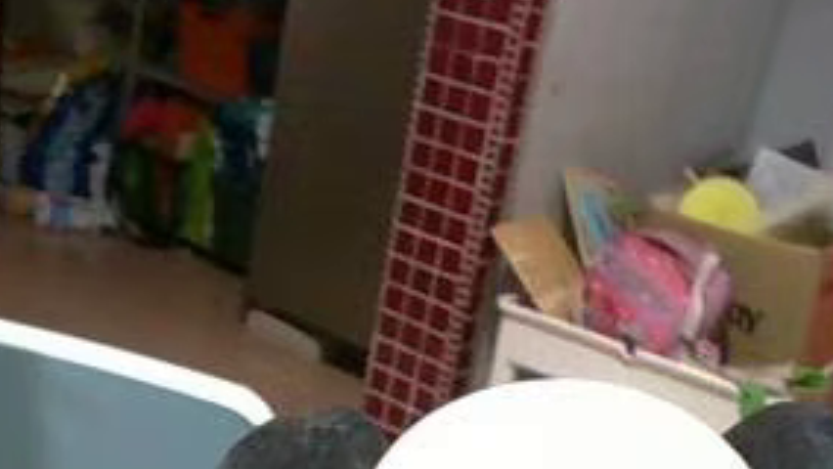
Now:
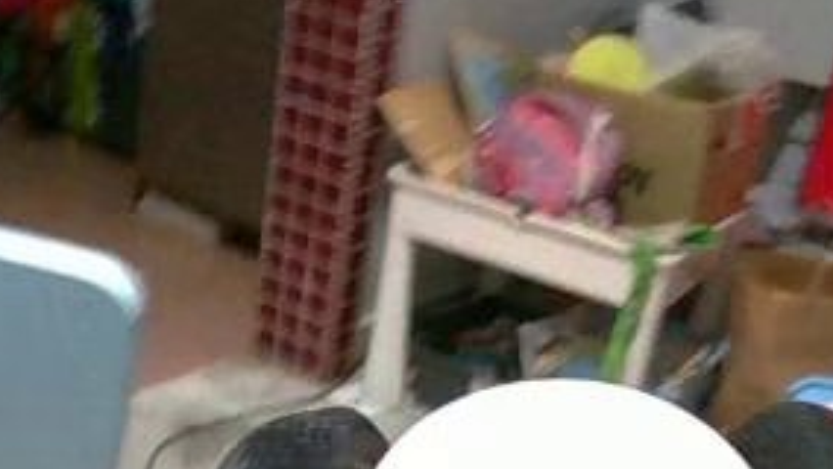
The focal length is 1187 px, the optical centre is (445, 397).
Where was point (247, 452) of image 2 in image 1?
on the gripper
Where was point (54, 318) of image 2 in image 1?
[191, 441]
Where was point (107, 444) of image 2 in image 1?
out of view
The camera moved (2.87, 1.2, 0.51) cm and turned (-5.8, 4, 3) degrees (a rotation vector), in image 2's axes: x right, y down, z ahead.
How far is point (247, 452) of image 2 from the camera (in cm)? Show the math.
In image 1: it moves with the camera, so can't triangulate
Depth by eye ≈ 9.5 cm
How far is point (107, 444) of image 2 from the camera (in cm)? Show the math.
In image 1: out of view, so can't triangulate
Depth by eye ≈ 76.6 cm
